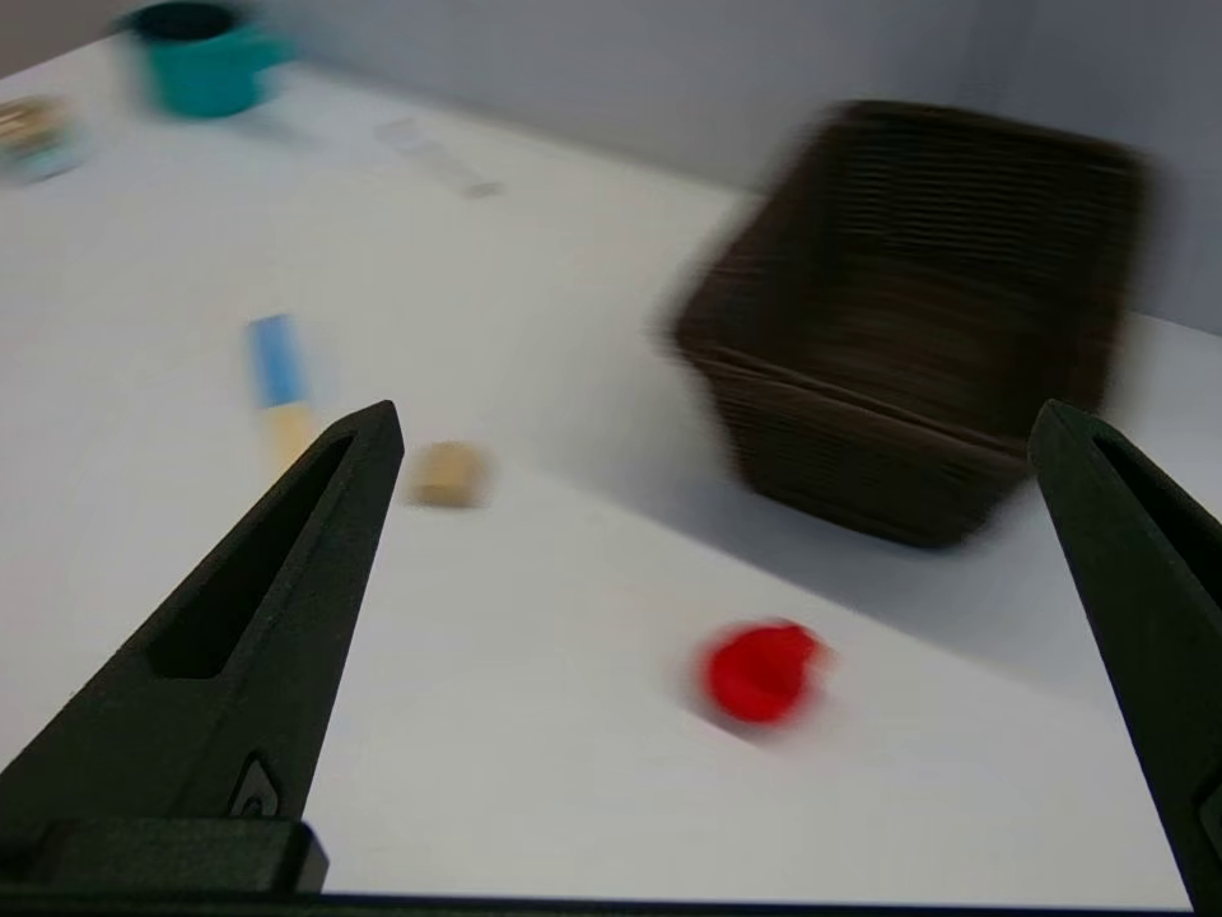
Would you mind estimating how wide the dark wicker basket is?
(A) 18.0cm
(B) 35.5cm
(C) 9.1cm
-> (A) 18.0cm
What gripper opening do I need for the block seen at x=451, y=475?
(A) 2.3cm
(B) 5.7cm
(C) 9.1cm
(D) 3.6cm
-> (D) 3.6cm
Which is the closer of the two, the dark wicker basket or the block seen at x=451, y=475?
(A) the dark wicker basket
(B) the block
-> (B) the block
